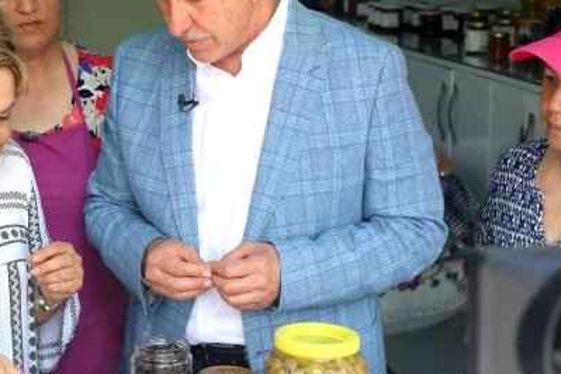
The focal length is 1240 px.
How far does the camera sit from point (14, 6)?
9.07 feet

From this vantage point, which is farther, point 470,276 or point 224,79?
point 224,79

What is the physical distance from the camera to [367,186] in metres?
2.44

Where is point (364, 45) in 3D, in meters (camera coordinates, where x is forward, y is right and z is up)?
(2.46, 0.16, 0.28)

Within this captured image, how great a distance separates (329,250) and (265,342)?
0.79ft

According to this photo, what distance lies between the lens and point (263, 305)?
225 centimetres

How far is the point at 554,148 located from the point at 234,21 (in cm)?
85

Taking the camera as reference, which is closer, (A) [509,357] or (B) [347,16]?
(A) [509,357]

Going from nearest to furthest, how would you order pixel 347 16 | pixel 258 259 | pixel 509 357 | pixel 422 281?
1. pixel 509 357
2. pixel 258 259
3. pixel 422 281
4. pixel 347 16

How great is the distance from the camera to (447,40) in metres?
5.65

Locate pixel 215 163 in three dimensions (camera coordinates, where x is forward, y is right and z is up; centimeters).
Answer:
(244, -13, 5)

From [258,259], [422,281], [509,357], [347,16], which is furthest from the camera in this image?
[347,16]

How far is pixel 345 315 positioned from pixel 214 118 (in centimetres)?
46

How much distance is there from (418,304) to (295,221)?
7.84ft

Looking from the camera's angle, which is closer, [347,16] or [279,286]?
[279,286]

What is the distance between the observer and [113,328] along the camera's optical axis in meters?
2.85

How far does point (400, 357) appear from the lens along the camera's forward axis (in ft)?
17.4

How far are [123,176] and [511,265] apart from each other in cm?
162

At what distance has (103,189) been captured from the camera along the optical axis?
2.58 m

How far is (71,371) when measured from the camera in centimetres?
278

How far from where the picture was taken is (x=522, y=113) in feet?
14.7

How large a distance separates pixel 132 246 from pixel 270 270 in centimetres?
30

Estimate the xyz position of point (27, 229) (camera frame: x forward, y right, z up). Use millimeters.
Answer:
(2375, -489, -83)
